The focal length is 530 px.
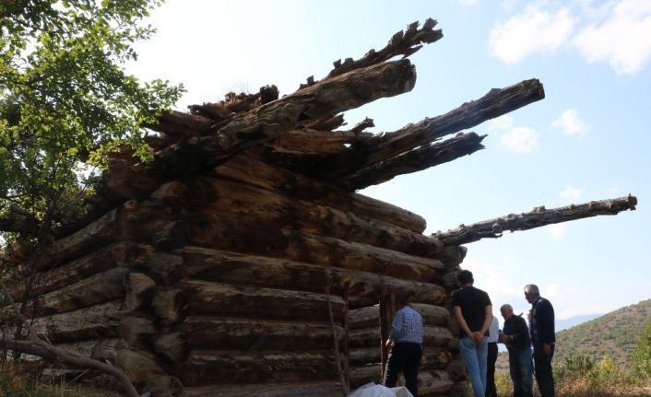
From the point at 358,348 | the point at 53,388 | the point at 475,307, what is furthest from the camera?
the point at 358,348

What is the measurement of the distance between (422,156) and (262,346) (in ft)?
11.5

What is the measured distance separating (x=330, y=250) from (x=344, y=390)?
1.97 metres

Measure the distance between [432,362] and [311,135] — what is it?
5.28m

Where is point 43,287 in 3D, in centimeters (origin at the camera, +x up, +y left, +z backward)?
(-117, 369, -687)

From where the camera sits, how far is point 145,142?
603 centimetres

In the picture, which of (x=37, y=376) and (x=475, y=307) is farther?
(x=475, y=307)

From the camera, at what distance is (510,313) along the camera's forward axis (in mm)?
8977

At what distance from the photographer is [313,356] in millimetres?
7152

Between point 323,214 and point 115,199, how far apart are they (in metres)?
2.88

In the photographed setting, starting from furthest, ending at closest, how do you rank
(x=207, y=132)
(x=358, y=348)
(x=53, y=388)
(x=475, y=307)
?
(x=358, y=348) > (x=475, y=307) > (x=207, y=132) > (x=53, y=388)

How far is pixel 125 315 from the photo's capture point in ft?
18.6

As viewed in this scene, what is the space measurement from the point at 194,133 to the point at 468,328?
14.8 feet

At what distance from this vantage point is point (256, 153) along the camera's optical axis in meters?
7.14

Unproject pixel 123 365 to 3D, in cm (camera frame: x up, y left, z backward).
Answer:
(-168, 204, -530)

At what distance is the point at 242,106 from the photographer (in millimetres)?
6453

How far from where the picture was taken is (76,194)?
6.77 m

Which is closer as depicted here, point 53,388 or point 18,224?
point 53,388

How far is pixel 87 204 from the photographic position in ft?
22.0

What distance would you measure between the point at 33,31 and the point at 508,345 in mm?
7850

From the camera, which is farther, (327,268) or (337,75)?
(327,268)

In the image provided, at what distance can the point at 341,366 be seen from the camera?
7555 millimetres

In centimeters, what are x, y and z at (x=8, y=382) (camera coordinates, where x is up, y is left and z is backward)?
(-175, 301, -498)
